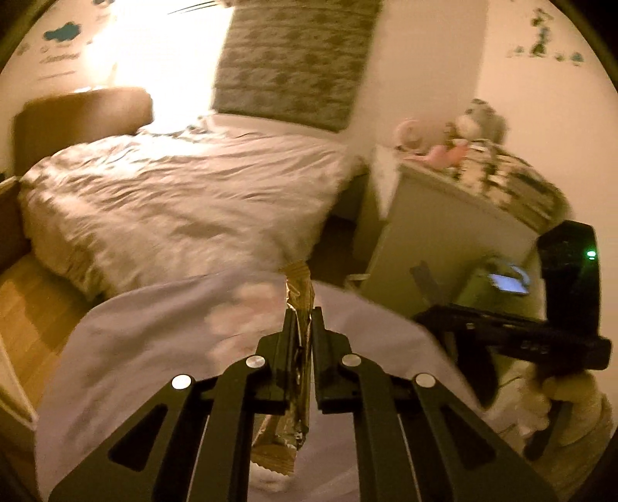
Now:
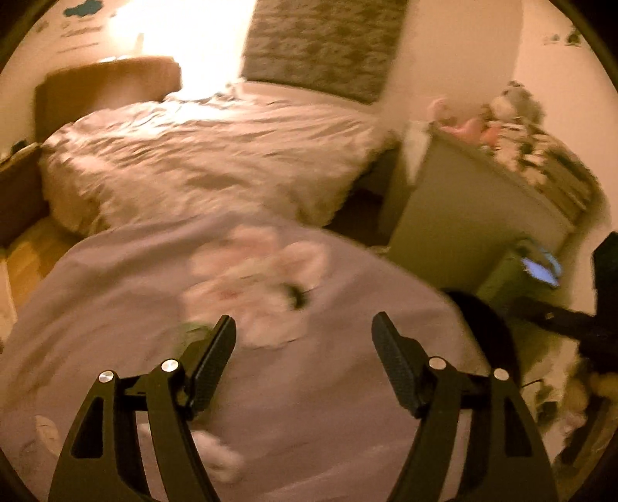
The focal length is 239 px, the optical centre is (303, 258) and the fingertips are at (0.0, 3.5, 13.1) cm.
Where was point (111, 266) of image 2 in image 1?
[136, 332]
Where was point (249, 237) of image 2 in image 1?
[253, 294]
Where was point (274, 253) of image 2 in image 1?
[277, 307]
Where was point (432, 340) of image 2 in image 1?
[412, 365]
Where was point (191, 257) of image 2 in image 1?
[208, 317]
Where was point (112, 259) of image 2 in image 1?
[135, 325]
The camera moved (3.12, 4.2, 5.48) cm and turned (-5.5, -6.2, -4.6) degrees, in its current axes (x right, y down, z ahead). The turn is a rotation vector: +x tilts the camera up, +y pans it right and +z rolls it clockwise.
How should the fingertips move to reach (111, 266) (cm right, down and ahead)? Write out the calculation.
In image 1: (136, 332)
Lens distortion: too large to triangulate
Depth ~ 20.4 cm
Right of the camera ~ -21.6 cm
Down from the camera ~ 0.9 cm
From the fingertips = (right, down, depth) - fingertips = (-21.6, 0.9, 20.4) - (0.0, 3.5, 13.1) = (-21.6, -2.6, 7.3) cm
Between the fingers? no
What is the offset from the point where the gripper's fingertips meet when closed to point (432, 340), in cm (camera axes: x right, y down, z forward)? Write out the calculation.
In image 1: (412, 365)
Lens distortion: too large to triangulate
Depth ~ 21.9 cm
Right of the camera ~ 13.8 cm
Down from the camera ~ 8.9 cm
From the fingertips = (right, down, depth) - fingertips = (13.8, 8.9, 21.9) - (0.0, 3.5, 13.1) = (13.8, 5.4, 8.8) cm
Between the fingers? no
